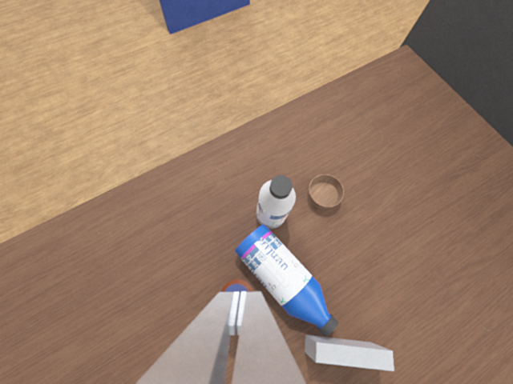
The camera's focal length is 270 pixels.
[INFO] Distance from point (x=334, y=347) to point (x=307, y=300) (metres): 0.067 meters
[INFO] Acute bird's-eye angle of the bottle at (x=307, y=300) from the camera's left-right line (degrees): 48°
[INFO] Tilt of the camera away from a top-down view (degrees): 21°
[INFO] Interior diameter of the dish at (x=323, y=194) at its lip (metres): 0.061 meters
